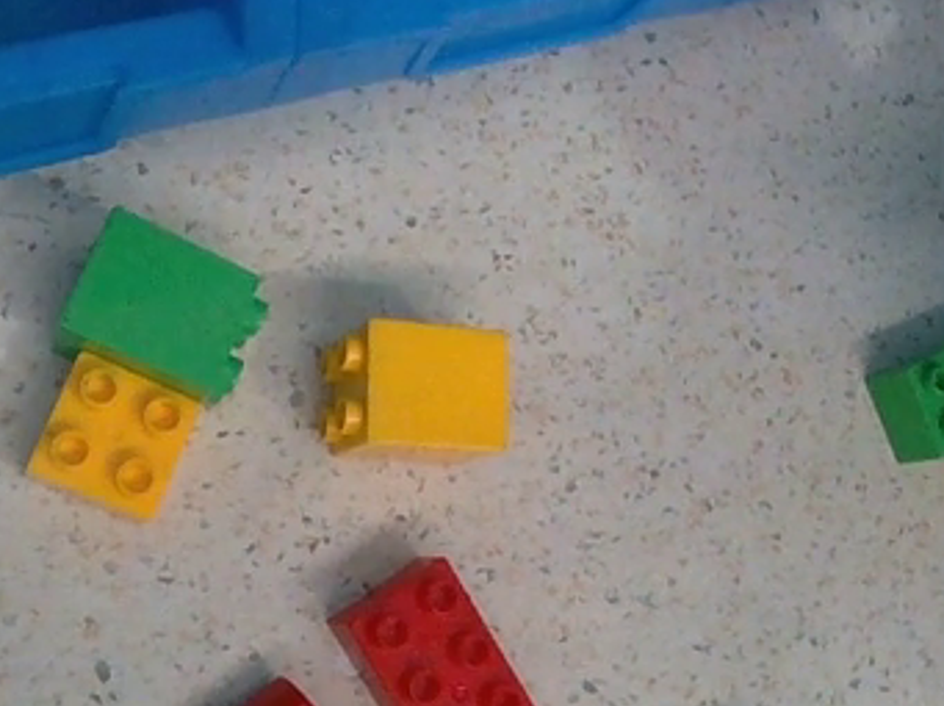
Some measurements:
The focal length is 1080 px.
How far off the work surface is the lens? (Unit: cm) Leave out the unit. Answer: 28.1
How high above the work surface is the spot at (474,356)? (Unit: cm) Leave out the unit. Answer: 3.2
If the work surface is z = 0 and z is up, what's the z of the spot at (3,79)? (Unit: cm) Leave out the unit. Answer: 5.5
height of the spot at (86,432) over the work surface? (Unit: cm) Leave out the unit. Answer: 1.9
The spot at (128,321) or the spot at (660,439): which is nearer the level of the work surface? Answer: spot at (660,439)
